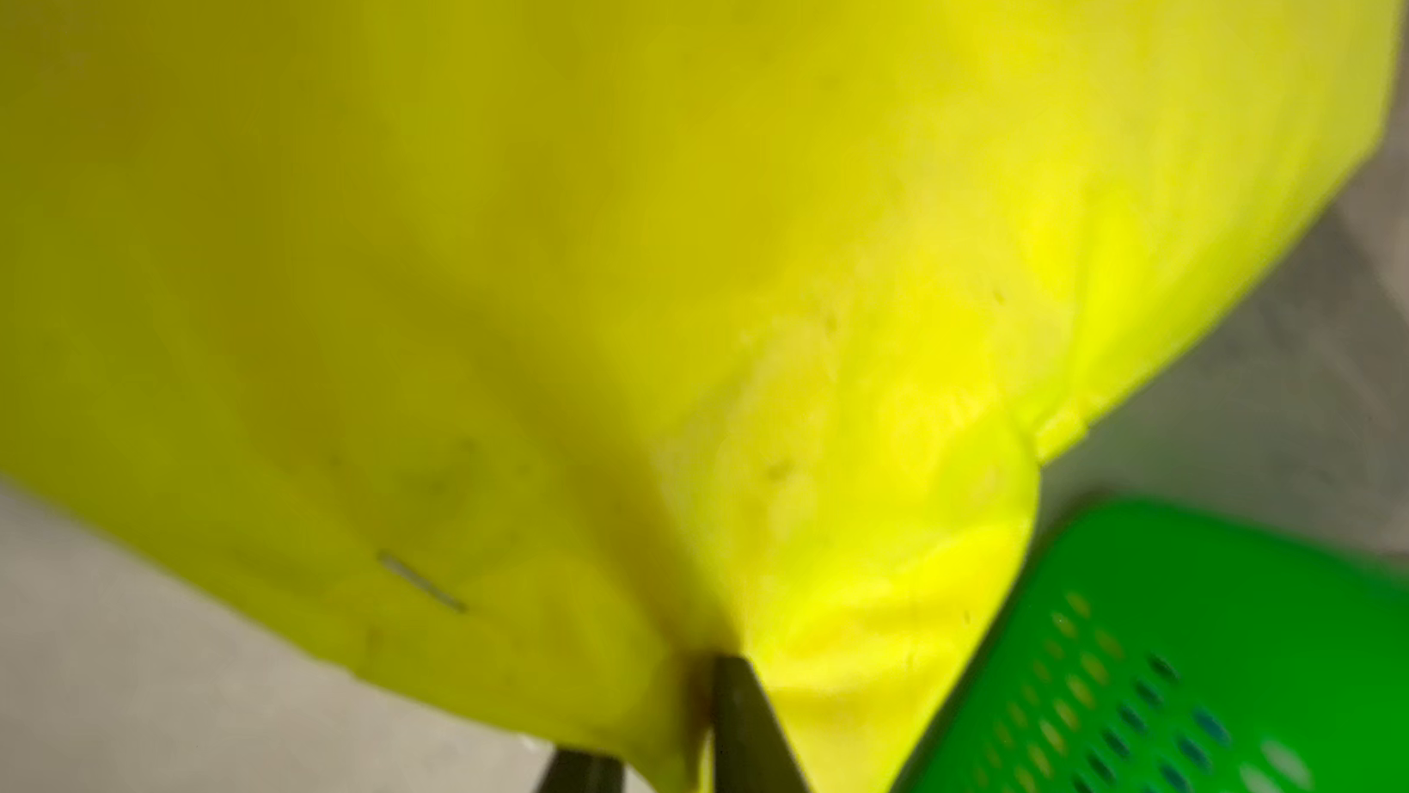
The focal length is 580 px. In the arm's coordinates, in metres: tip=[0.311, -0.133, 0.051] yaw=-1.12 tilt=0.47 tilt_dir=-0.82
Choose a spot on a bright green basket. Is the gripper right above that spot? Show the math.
Bright green basket: at (1239, 710)
Spot straight below the gripper: (685, 690)
Offset right in the image ≈ 0.131 m
Offset up in the image ≈ -0.039 m
Image right, in the arm's axes = (cos(yaw), sin(yaw)) = (cos(-1.12), sin(-1.12)) = (0.436, -0.900)
Image up, in the arm's axes = (-sin(yaw), cos(yaw)) = (0.900, 0.436)
Move = offset right * image right + offset up * image up = 0.131 * (0.436, -0.900) + (-0.039) * (0.900, 0.436) = (0.022, -0.135) m
Target = tip + move = (0.311, -0.133) + (0.022, -0.135) = (0.333, -0.268) m
Length of the move = sqrt(0.022^2 + (-0.135)^2) = 0.137 m
Lined up (within 0.02 m)? 0.137 >= 0.02, so no
